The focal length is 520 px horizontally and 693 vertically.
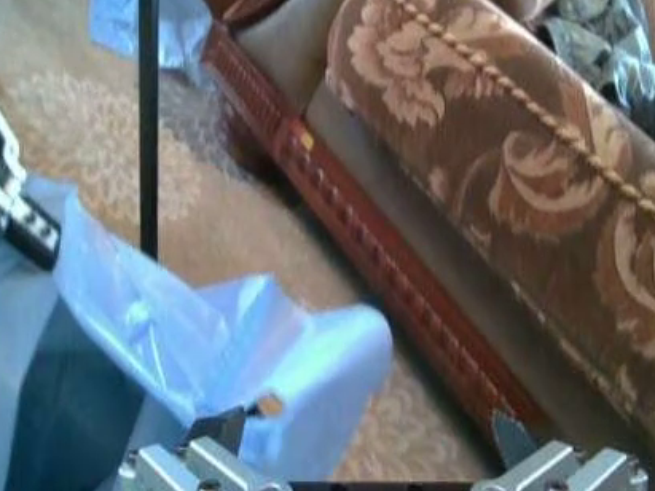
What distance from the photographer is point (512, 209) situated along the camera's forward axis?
0.701m

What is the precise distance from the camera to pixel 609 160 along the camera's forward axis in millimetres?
657

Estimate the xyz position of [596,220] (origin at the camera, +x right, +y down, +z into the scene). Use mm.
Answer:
(342, -23, 651)

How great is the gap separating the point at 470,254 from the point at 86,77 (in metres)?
0.754

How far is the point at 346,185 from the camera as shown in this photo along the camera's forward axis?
0.940 metres

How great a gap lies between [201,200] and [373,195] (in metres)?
0.316

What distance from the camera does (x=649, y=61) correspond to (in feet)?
3.888

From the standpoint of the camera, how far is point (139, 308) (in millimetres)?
267

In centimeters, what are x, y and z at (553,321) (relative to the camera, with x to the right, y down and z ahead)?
(29.8, 7.5, 67.5)

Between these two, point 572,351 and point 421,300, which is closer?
point 572,351

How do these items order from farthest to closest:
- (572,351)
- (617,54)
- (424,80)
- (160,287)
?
1. (617,54)
2. (424,80)
3. (572,351)
4. (160,287)

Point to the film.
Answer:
(62, 263)

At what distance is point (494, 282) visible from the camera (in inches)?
31.34

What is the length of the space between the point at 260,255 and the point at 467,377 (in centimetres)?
39.4

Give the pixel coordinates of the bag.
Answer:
(206, 332)

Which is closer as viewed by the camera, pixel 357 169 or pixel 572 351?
pixel 572 351

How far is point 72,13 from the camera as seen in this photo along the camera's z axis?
112.9 cm

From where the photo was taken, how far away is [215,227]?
927 mm

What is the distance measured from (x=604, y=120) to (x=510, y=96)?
123mm
